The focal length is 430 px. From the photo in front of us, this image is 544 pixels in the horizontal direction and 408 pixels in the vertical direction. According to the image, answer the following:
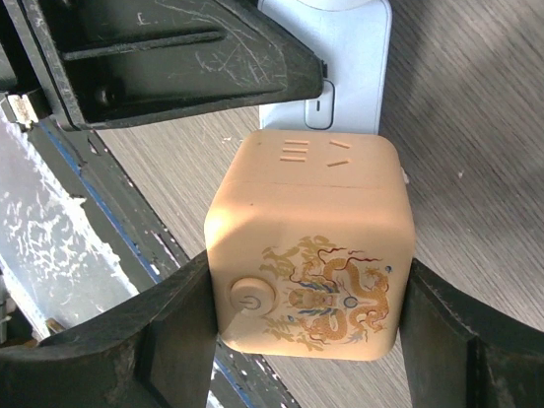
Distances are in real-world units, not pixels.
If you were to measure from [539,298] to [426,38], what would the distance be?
0.110 meters

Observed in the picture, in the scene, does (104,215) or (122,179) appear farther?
(104,215)

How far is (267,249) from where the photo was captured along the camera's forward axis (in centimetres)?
11.3

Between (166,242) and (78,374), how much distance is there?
0.283 metres

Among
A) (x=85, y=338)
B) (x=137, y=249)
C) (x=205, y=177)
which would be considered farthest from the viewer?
(x=137, y=249)

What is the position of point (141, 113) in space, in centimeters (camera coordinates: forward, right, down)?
(14.9, -4.3, -3.0)

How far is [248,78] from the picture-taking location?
14.4 cm

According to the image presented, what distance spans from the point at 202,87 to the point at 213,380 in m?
0.305

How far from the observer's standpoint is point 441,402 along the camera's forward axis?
0.284 ft

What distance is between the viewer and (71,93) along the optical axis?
0.140m

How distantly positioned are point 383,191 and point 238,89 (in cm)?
6.3

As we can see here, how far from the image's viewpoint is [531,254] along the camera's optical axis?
15.4 centimetres

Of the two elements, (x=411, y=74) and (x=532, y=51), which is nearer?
(x=532, y=51)

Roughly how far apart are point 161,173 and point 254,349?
7.82 inches

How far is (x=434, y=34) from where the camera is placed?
148mm

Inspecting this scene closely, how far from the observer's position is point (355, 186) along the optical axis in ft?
0.380

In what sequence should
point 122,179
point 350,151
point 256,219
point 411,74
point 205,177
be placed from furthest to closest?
point 122,179
point 205,177
point 411,74
point 350,151
point 256,219

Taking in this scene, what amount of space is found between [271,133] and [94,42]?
0.062 metres

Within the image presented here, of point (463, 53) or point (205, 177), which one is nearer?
point (463, 53)

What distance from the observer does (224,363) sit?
0.360 meters

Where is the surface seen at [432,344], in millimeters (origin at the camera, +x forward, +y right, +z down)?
(93, 37, 32)

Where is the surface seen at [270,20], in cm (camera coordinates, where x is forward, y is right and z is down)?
(13.7, 0.0, -5.8)

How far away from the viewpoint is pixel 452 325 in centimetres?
8.0
